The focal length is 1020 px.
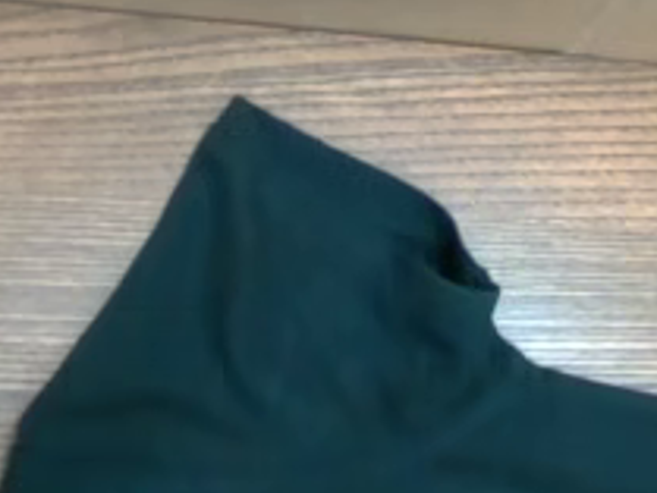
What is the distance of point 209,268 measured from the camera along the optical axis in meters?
0.42

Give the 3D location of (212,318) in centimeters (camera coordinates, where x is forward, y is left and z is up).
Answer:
(41.4, 4.5, -2.9)

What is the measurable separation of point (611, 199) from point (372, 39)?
0.13 m

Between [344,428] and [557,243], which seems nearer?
[344,428]

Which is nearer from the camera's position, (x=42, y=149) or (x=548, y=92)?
(x=42, y=149)

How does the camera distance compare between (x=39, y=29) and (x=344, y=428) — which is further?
(x=39, y=29)

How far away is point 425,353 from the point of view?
42.0cm

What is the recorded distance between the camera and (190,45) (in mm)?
452

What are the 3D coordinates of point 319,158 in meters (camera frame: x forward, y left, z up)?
(0.440, 0.003, 0.038)

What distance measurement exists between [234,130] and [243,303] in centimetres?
7.5

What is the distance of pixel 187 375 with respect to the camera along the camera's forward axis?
0.41 metres

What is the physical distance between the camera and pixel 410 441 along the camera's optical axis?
41.1 cm

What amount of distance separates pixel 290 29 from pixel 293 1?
25mm

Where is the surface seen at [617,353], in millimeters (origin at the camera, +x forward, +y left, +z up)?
(435, -126, -47)

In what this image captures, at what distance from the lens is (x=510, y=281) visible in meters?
0.44

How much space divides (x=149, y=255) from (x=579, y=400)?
188 millimetres

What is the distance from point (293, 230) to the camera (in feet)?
1.40

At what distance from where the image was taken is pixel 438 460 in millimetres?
410

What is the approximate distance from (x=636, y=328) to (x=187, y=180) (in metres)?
0.20

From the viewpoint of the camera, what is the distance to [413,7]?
1.433 ft

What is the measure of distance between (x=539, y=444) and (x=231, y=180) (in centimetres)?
16.8
